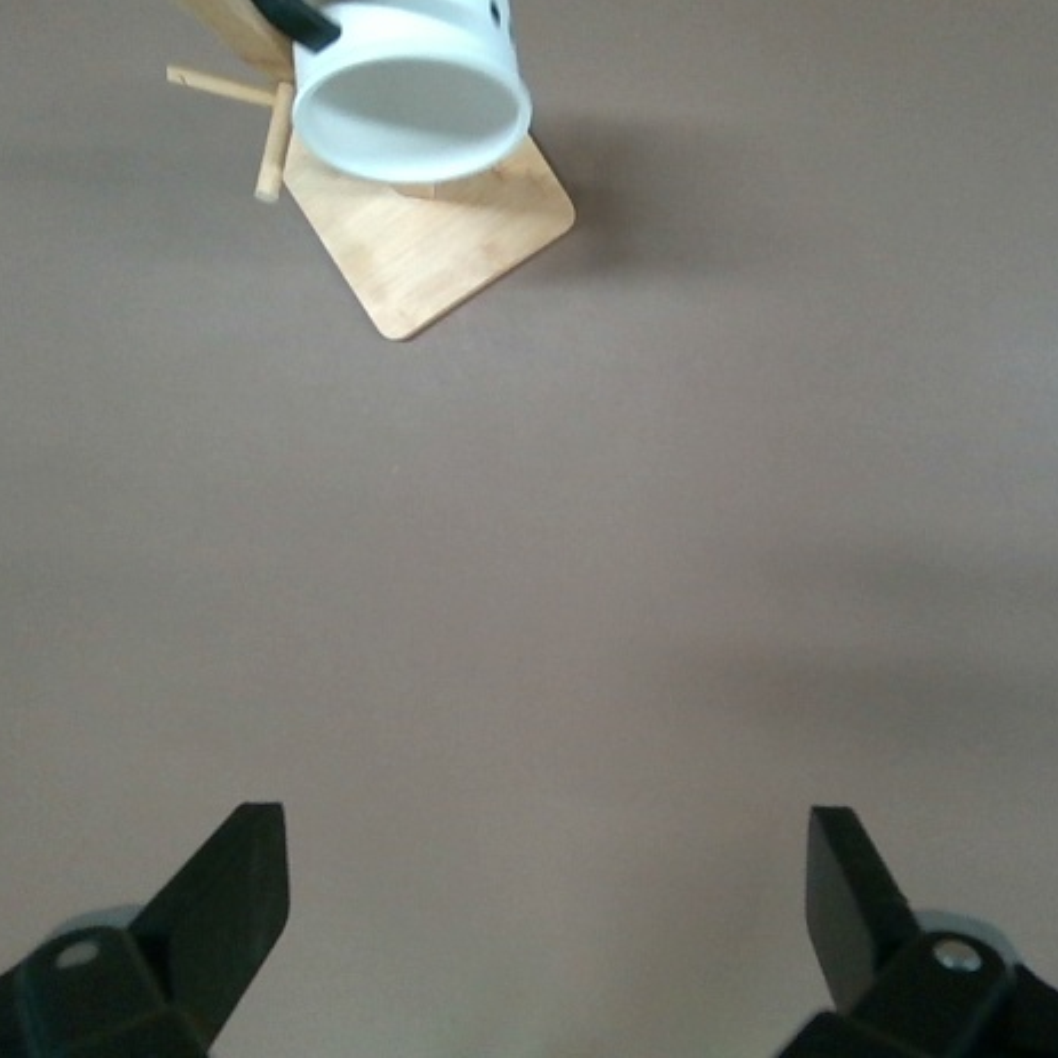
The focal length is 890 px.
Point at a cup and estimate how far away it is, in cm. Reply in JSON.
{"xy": [417, 97], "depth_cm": 35.1}
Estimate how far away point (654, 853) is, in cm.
65.6
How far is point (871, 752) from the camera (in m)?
0.635
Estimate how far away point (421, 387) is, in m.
0.631
